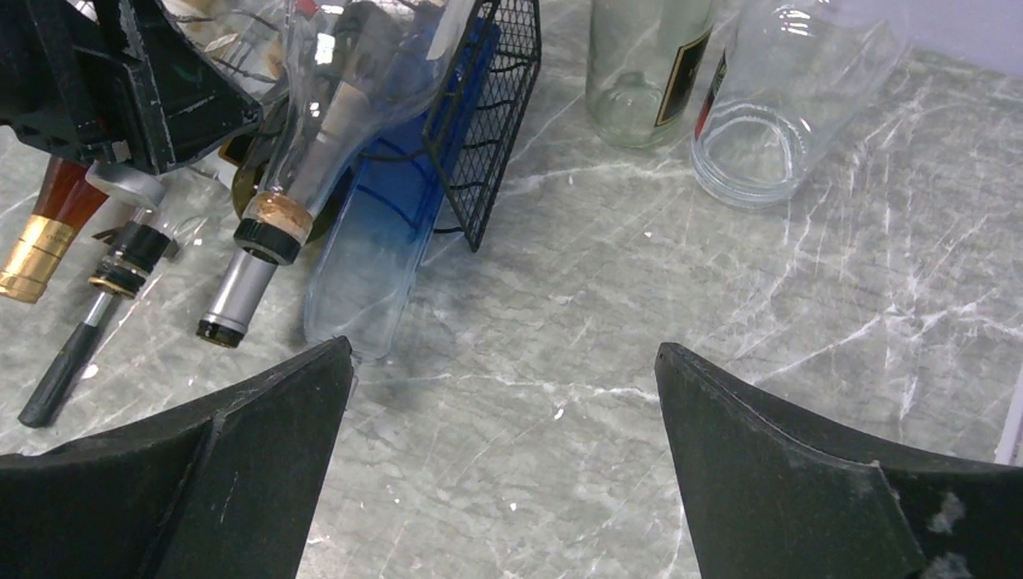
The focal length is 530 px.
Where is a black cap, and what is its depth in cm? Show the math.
Position in the image: (261, 238)
Edge pixels: (238, 228), (295, 256)
Span in pixels = sqrt((295 - 238)^2 + (256 - 228)^2) = 64 px
Real span ≈ 2.8 cm
Distance = focal length * real span / span in pixels = 530 * 2.8 / 64 = 23.2 cm
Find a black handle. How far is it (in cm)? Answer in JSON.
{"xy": [40, 410], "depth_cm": 38.5}
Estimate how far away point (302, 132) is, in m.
0.257
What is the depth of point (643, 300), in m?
0.389
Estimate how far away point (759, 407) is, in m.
0.093
